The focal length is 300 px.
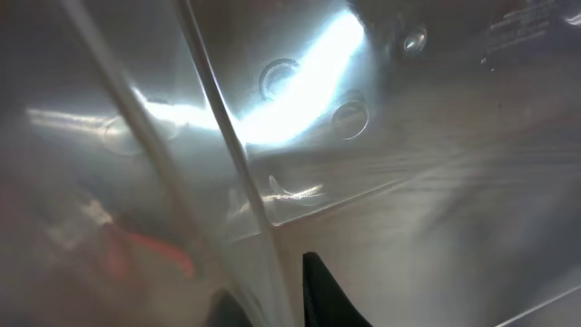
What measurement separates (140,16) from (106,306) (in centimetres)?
22.4

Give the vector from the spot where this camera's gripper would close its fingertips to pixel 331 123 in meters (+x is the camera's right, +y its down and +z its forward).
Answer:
(0.029, -0.063, 0.112)

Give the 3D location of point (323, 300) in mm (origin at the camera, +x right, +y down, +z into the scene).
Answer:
(7, 30, 64)

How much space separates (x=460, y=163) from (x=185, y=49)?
21.8 centimetres

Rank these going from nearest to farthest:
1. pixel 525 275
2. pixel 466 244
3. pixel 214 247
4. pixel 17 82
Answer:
pixel 17 82
pixel 214 247
pixel 466 244
pixel 525 275

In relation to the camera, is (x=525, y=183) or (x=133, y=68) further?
(x=525, y=183)

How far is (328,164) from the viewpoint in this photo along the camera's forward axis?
21.9cm

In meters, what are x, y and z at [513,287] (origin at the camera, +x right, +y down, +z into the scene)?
(0.228, 0.126, 0.299)

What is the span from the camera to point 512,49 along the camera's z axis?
0.20 meters

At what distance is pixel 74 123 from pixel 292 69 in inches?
5.59

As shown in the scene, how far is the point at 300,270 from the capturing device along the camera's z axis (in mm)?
252

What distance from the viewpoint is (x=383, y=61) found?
0.642 feet

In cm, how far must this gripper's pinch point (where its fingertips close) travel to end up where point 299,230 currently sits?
14.3

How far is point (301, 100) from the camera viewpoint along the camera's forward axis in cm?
19.8

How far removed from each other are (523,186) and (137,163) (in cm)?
30.9

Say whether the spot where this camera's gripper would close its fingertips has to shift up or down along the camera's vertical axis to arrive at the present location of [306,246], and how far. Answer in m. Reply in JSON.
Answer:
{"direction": "down", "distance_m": 0.034}

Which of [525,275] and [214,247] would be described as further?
[525,275]

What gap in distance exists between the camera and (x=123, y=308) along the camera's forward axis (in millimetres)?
243

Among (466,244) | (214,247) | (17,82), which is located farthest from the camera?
(466,244)

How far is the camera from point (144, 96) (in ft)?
0.60

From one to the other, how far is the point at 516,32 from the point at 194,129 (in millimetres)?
229

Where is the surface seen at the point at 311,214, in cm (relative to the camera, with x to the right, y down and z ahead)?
(1.6, 4.0, 23.3)

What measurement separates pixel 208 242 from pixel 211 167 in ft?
0.21

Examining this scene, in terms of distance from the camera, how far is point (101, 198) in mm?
205

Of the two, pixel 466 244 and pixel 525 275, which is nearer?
pixel 466 244

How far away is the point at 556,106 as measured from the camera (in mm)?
226

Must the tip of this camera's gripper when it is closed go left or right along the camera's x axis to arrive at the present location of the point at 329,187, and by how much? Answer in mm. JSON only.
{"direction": "right", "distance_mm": 30}
